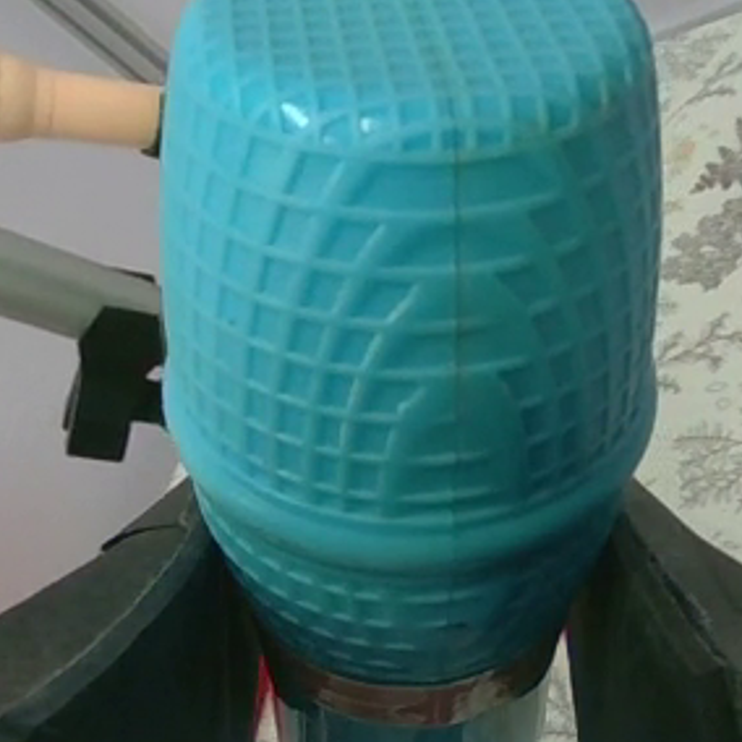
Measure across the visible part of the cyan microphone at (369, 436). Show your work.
Actual size ≈ 3.9 cm
Endpoints: (173, 436), (649, 436)
Apparent size = 649 - 173 = 476 px
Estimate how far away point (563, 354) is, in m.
0.08
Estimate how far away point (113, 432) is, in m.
0.49
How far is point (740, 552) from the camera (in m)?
0.48
